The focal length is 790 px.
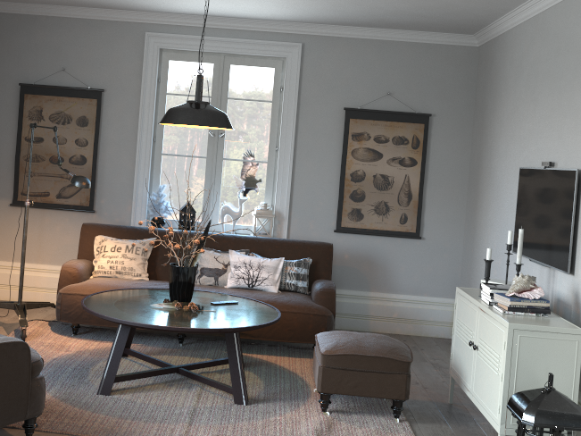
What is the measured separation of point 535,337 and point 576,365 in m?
0.26

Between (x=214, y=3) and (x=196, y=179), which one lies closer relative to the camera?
(x=214, y=3)

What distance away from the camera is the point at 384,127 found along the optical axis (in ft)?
23.6

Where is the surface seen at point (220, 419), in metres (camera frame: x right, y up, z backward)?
(-0.39, -1.13, -4.52)

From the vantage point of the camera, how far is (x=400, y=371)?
4.73 metres

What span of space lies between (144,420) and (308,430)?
0.90m

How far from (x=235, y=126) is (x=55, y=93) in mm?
1675

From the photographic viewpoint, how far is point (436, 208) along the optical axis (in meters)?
7.29

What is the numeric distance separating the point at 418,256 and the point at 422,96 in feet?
4.79

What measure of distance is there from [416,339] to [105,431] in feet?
11.9

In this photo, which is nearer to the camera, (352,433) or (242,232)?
(352,433)

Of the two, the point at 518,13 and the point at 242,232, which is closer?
the point at 518,13

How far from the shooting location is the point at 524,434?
12.6 feet

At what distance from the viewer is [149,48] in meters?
7.11

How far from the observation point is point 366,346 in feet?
15.7

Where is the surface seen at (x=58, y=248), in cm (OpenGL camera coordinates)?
(-215, -29, -725)

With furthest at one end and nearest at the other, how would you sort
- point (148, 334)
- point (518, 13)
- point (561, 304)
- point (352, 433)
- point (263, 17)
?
point (263, 17)
point (148, 334)
point (518, 13)
point (561, 304)
point (352, 433)

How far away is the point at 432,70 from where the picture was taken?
720 cm

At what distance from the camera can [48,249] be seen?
285 inches

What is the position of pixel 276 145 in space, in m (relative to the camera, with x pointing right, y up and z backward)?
(-0.13, 0.67, -7.28)

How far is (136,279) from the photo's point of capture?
640 centimetres

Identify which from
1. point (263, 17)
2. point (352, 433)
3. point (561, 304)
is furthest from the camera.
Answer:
point (263, 17)

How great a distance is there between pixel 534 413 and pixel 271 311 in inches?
79.8
